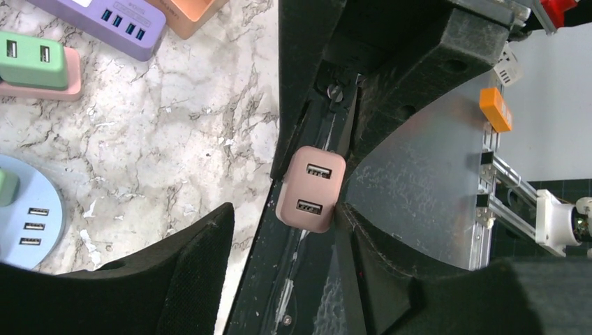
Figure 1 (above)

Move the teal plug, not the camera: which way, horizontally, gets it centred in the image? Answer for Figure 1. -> right
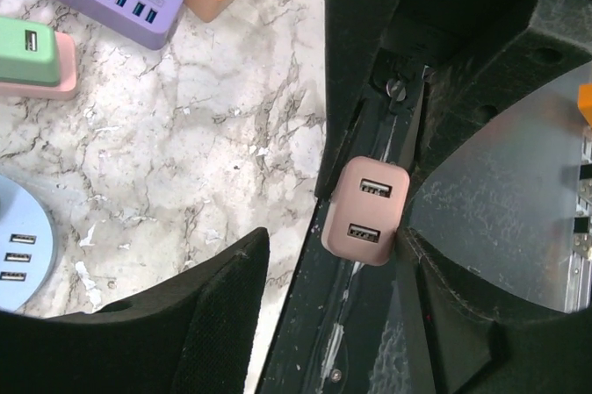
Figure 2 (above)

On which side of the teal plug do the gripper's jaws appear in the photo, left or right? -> right
